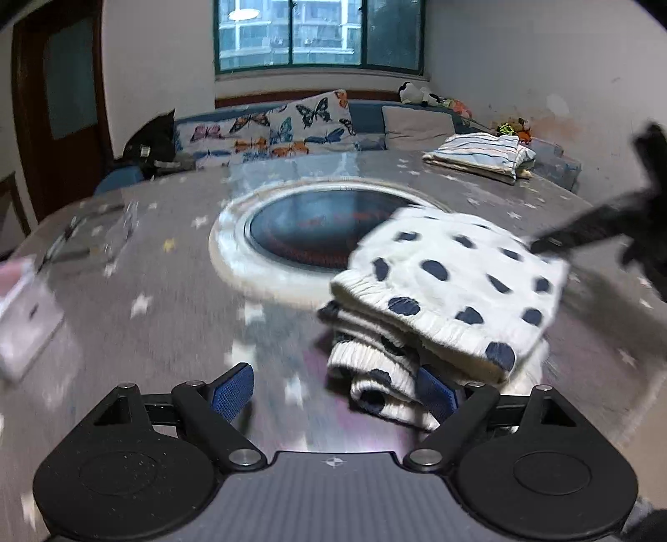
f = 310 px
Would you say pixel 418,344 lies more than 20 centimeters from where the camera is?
Nope.
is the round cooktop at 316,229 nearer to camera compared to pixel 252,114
Yep.
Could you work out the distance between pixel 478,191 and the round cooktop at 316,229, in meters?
The distance is about 0.311 meters.
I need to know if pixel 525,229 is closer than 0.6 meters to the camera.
Yep.
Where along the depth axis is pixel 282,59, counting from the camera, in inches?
Maybe 83.9 inches.
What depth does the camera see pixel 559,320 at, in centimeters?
Its depth is about 21.7 centimeters.
